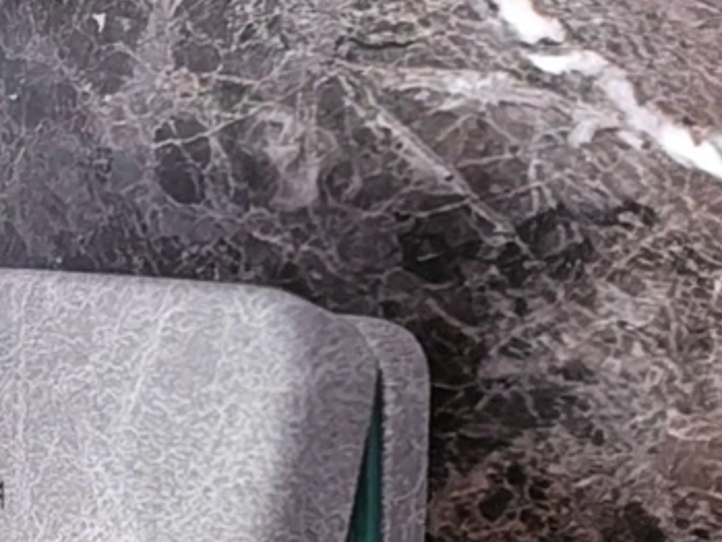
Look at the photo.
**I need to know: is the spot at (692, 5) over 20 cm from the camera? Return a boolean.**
False

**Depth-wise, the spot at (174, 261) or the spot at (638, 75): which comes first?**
The spot at (638, 75).

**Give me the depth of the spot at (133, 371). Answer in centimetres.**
8.3 cm.

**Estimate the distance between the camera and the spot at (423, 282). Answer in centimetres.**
11.1 cm.

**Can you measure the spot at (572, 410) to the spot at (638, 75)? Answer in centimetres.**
5.0 cm.

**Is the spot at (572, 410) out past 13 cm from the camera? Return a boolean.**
False

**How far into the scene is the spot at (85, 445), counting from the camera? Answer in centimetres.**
8.3 cm.

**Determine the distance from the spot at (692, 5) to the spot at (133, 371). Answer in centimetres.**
9.3 cm.

